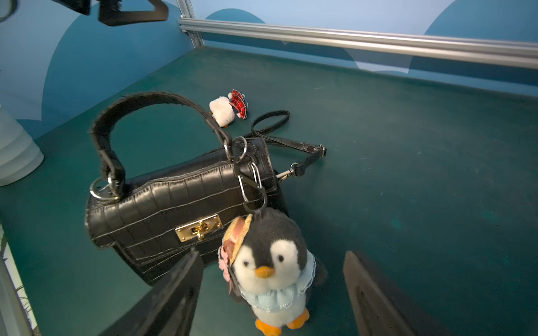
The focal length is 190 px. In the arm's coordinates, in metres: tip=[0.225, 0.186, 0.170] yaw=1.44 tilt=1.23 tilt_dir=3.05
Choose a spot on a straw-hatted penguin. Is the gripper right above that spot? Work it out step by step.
Straw-hatted penguin: pixel (272, 273)
Spot straight below the gripper: (279, 303)
Error right in the picture ≈ -0.003 m
Error up in the picture ≈ 0.014 m
Picture right, in the arm's axes = (cos(yaw), sin(yaw)) = (cos(1.44), sin(1.44)) = (0.130, 0.991)
Picture up, in the arm's axes = (-sin(yaw), cos(yaw)) = (-0.991, 0.130)
Move = error right * picture right + error up * picture up = -0.003 * (0.130, 0.991) + 0.014 * (-0.991, 0.130) = (-0.014, -0.001) m
Goal = tip + move = (0.225, 0.186) + (-0.014, -0.001) = (0.211, 0.185) m
Distance to move = sqrt((-0.014)^2 + (-0.001)^2) = 0.014 m
Lined up (within 0.02 m)? 0.014 < 0.02, so yes
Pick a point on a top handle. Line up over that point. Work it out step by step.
Top handle: pixel (139, 100)
Spot straight below the gripper: (279, 303)
Error right in the picture ≈ -0.110 m
Error up in the picture ≈ 0.119 m
Picture right, in the arm's axes = (cos(yaw), sin(yaw)) = (cos(1.44), sin(1.44)) = (0.130, 0.991)
Picture up, in the arm's axes = (-sin(yaw), cos(yaw)) = (-0.991, 0.130)
Move = error right * picture right + error up * picture up = -0.110 * (0.130, 0.991) + 0.119 * (-0.991, 0.130) = (-0.132, -0.094) m
Goal = tip + move = (0.225, 0.186) + (-0.132, -0.094) = (0.093, 0.092) m
Distance to move = sqrt((-0.132)^2 + (-0.094)^2) = 0.162 m
Lined up before the move (within 0.02 m)? 0.162 >= 0.02, so no
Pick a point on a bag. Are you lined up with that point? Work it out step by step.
Bag: pixel (163, 209)
Spot straight below the gripper: (279, 303)
Error right in the picture ≈ -0.103 m
Error up in the picture ≈ 0.060 m
Picture right, in the arm's axes = (cos(yaw), sin(yaw)) = (cos(1.44), sin(1.44)) = (0.130, 0.991)
Picture up, in the arm's axes = (-sin(yaw), cos(yaw)) = (-0.991, 0.130)
Move = error right * picture right + error up * picture up = -0.103 * (0.130, 0.991) + 0.060 * (-0.991, 0.130) = (-0.073, -0.094) m
Goal = tip + move = (0.225, 0.186) + (-0.073, -0.094) = (0.152, 0.092) m
Distance to move = sqrt((-0.073)^2 + (-0.094)^2) = 0.119 m
Lined up (within 0.02 m)? 0.119 >= 0.02, so no
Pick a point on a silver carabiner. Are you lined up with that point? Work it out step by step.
Silver carabiner: pixel (251, 186)
Spot straight below the gripper: (279, 303)
Error right in the picture ≈ -0.020 m
Error up in the picture ≈ 0.076 m
Picture right, in the arm's axes = (cos(yaw), sin(yaw)) = (cos(1.44), sin(1.44)) = (0.130, 0.991)
Picture up, in the arm's axes = (-sin(yaw), cos(yaw)) = (-0.991, 0.130)
Move = error right * picture right + error up * picture up = -0.020 * (0.130, 0.991) + 0.076 * (-0.991, 0.130) = (-0.078, -0.010) m
Goal = tip + move = (0.225, 0.186) + (-0.078, -0.010) = (0.147, 0.176) m
Distance to move = sqrt((-0.078)^2 + (-0.010)^2) = 0.079 m
Lined up (within 0.02 m)? 0.079 >= 0.02, so no
